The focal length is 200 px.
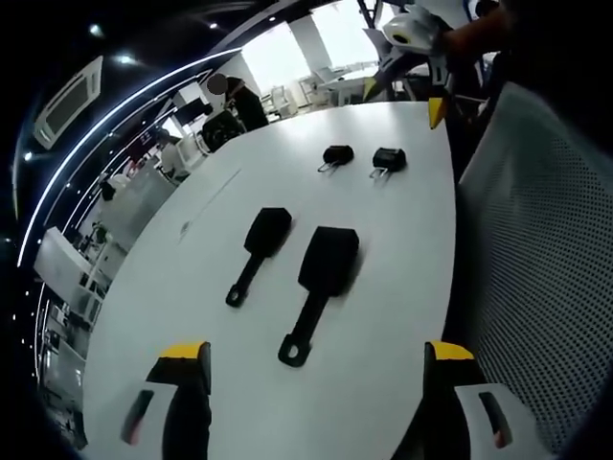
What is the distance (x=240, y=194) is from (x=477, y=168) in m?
0.452

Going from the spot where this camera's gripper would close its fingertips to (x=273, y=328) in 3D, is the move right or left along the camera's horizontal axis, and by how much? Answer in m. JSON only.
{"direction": "left", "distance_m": 0.050}

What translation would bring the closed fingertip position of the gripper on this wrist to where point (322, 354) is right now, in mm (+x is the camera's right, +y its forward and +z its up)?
(2, 58, -46)

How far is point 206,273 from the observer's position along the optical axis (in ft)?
0.996

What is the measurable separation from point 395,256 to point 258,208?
25.7 centimetres

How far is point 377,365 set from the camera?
0.492 ft

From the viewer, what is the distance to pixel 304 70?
316.6cm

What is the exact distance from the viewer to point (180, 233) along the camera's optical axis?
43.8cm

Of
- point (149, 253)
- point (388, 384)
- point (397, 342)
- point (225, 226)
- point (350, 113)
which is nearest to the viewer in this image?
point (388, 384)

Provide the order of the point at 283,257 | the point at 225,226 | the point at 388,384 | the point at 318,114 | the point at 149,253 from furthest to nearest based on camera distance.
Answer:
the point at 318,114, the point at 149,253, the point at 225,226, the point at 283,257, the point at 388,384

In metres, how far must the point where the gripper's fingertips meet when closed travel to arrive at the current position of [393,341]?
0.084

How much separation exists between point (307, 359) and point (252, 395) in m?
0.076

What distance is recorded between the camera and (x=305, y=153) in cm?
43.8

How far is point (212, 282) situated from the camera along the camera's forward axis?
0.938ft

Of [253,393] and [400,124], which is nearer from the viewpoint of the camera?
[253,393]

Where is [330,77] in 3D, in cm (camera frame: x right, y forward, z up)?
(16.9, 174.4, 191.6)

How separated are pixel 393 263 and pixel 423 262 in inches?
1.34

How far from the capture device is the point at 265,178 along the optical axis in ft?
1.396

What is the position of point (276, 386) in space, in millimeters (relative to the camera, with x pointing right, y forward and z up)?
(-40, 164, -142)

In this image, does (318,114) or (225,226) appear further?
(318,114)

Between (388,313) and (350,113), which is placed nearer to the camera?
(388,313)

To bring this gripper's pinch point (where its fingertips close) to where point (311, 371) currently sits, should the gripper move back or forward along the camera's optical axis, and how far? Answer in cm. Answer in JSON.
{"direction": "forward", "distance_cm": 5.0}

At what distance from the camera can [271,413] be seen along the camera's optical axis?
0.146 metres

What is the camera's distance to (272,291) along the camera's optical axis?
23.8cm

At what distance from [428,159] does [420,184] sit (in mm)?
75

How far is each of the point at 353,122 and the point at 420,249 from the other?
447mm

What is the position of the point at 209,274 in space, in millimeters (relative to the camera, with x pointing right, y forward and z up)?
(-175, 299, -50)
